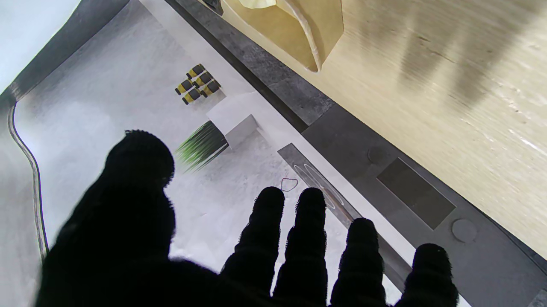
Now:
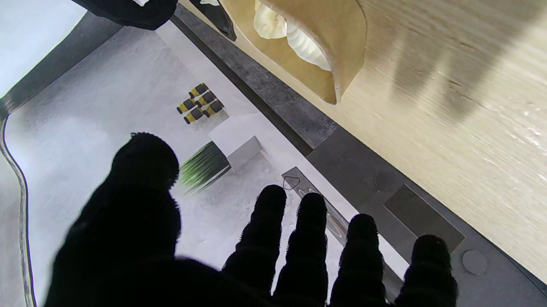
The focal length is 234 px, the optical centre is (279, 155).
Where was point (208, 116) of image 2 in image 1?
[206, 96]
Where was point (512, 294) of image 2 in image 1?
[500, 261]
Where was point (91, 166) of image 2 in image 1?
[96, 148]
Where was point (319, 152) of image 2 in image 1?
[314, 128]
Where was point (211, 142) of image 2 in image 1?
[209, 122]
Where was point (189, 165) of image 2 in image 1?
[188, 143]
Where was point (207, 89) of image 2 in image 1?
[204, 70]
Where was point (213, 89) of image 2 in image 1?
[210, 69]
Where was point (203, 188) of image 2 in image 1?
[202, 165]
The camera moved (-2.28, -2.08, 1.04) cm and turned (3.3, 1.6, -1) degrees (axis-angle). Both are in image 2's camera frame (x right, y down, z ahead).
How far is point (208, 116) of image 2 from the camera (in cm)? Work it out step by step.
In image 1: (206, 96)
Lens distortion: small
With the camera's turn undone = (206, 96) rotated by (-3.3, -1.6, 1) degrees = (201, 108)
Disparity in y = 108 - 116 = -8 px, too small to triangulate
Depth ≈ 56.9 cm
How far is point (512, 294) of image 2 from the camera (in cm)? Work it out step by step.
In image 1: (500, 261)
Lens distortion: too large to triangulate
Depth ≈ 34.1 cm
